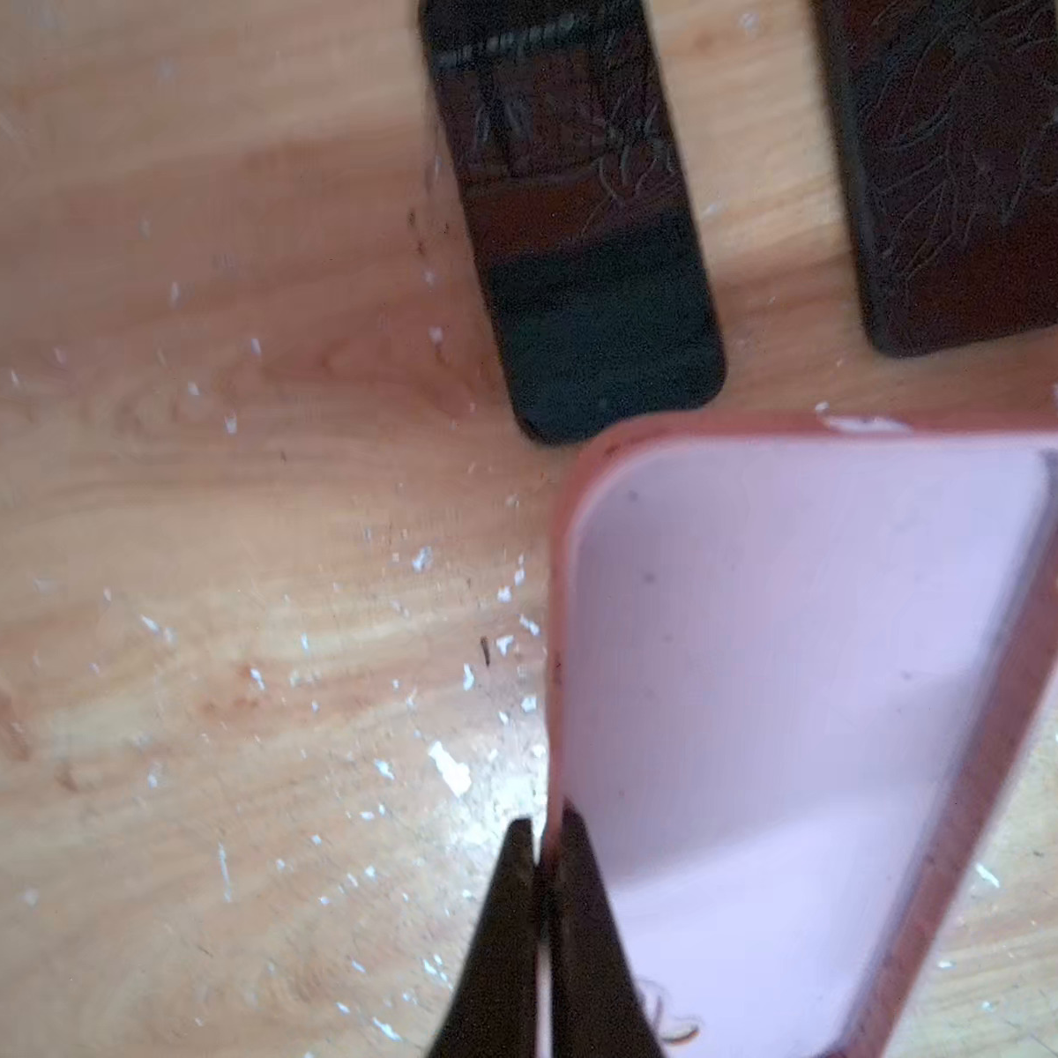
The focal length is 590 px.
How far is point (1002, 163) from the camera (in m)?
0.199
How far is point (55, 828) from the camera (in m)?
0.222
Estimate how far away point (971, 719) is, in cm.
9.5
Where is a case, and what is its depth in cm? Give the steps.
Pixel: (800, 733)
Edge pixels: (549, 730), (1023, 746)
Span in pixels = √((1023 - 549)² + (746 - 730)²) = 474 px
Real span ≈ 7.4 cm
Distance = focal length · real span / span in pixels = 590 · 7.4 / 474 = 9.2 cm
